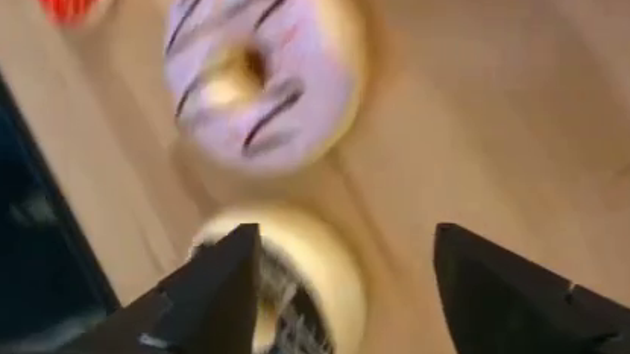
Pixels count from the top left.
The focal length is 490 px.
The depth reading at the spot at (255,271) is 9.6 cm.
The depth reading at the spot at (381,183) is 18.7 cm.
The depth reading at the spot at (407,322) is 19.8 cm.
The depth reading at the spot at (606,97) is 14.4 cm.
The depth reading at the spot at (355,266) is 20.1 cm.
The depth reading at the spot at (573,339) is 6.2 cm.
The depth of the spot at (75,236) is 29.3 cm.
